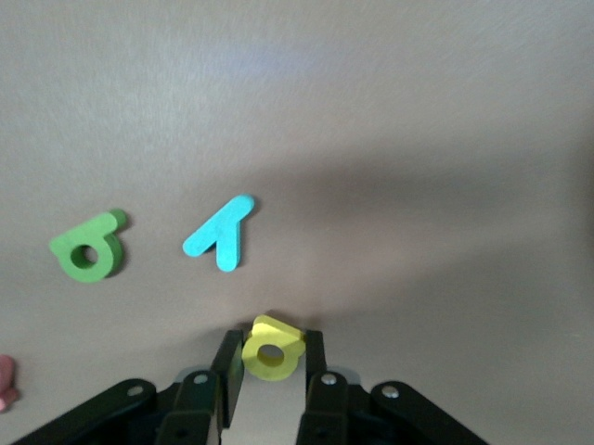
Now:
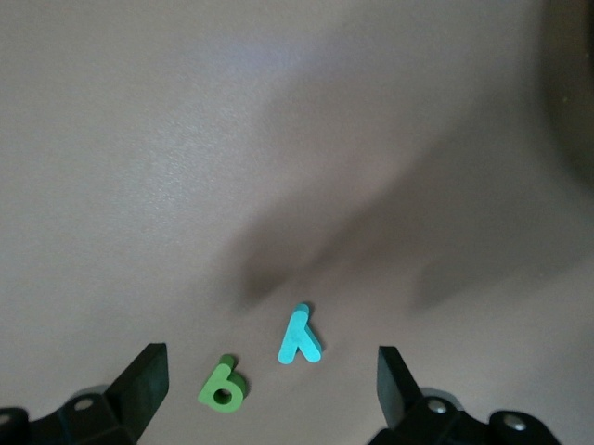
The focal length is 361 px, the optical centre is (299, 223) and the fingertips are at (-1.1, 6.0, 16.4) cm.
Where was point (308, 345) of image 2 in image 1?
[228, 247]
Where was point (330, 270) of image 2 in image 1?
[303, 177]
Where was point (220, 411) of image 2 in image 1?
[69, 274]
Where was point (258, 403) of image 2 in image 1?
[123, 290]
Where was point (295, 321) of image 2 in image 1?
[231, 209]
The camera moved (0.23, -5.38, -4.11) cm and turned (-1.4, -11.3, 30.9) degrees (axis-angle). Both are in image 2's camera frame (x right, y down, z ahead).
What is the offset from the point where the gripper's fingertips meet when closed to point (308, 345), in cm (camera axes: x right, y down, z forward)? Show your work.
In image 1: (228, 247)
Lens distortion: small
With the camera's turn undone = (228, 247) rotated by (1.4, 11.3, -30.9) degrees = (316, 252)
Shift in y = 252 - 345 = -93 px
Pixels from centre = 252 - 223 = 29 px
Depth = (focal length * move down - pixels from centre * move ahead) / shift = (361 * (-5.38) - 29 * (-4.11)) / (-93) = (-1942.18 - (-119.19)) / (-93) = -1822.99 / (-93) = 19.6 cm
Right of the camera = (x - centre x) * depth / focal length = (308 - 299) * 19.6 / 361 = 0.5 cm
Down from the camera = (y - centre y) * depth / focal length = (345 - 223) * 19.6 / 361 = 6.6 cm
From the fingertips = (right, down, depth) - fingertips = (0.5, 6.6, 19.6) - (-1.1, 6.0, 16.4) = (1.6, 0.6, 3.2) cm
Would closing now pinch that exact spot? no
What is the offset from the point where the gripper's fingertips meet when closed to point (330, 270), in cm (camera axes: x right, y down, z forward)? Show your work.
In image 1: (303, 177)
Lens distortion: small
With the camera's turn undone = (303, 177) rotated by (1.4, 11.3, -30.9) degrees = (345, 153)
Shift in y = 153 - 270 = -117 px
Pixels from centre = 153 - 223 = -70 px
Depth = (focal length * move down - pixels from centre * move ahead) / shift = (361 * (-5.38) - (-70) * (-4.11)) / (-117) = (-1942.18 - 287.7) / (-117) = -2229.88 / (-117) = 19.1 cm
Right of the camera = (x - centre x) * depth / focal length = (330 - 299) * 19.1 / 361 = 1.6 cm
Down from the camera = (y - centre y) * depth / focal length = (270 - 223) * 19.1 / 361 = 2.5 cm
From the fingertips = (right, down, depth) - fingertips = (1.6, 2.5, 19.1) - (-1.1, 6.0, 16.4) = (2.7, -3.5, 2.7) cm
Would closing now pinch that exact spot? no
